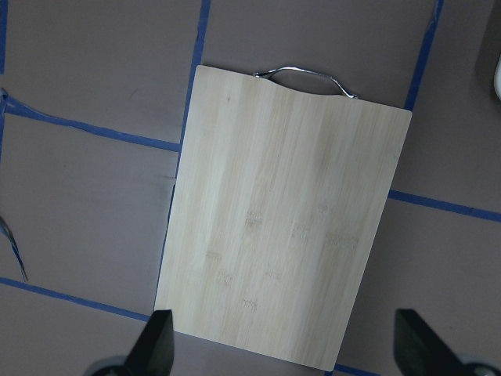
Judging by the image, how wide do you think the wooden cutting board located at (287,170) is? Answer in cm.
Answer: about 23.9 cm
How far is the wooden cutting board located at (287,170) from where the picture was taken? Answer in cm.
Answer: about 41.6 cm
